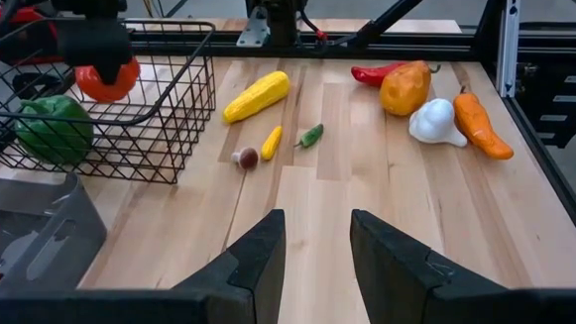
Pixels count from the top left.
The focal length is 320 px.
How far away does the point at (185, 182) sit from the point where this was shot?
A: 40 cm
B: 74 cm
C: 22 cm
A
How far away does the point at (496, 80) sit from the point where this was shot?
A: 108 cm
B: 74 cm
C: 156 cm
D: 51 cm
D
How far away does the point at (337, 236) sit from the point where this was shot?
A: 34 cm
B: 148 cm
C: 70 cm
A
How far away does the point at (222, 268) sit from the point where this was shot?
A: 30 cm
B: 7 cm
C: 14 cm
D: 65 cm
B
How far away does the point at (333, 322) sit from the point where this was shot?
A: 13 cm
B: 28 cm
B
How far away does the point at (352, 58) sit from the point where this was shot?
A: 128 cm
B: 59 cm
B
Kindly provide the distance between the point at (437, 158) and the point at (337, 236).
A: 18 cm
B: 12 cm
C: 27 cm
D: 42 cm
A
How far from the camera would you say the point at (437, 158) is?
A: 59 cm
B: 28 cm
C: 41 cm
C
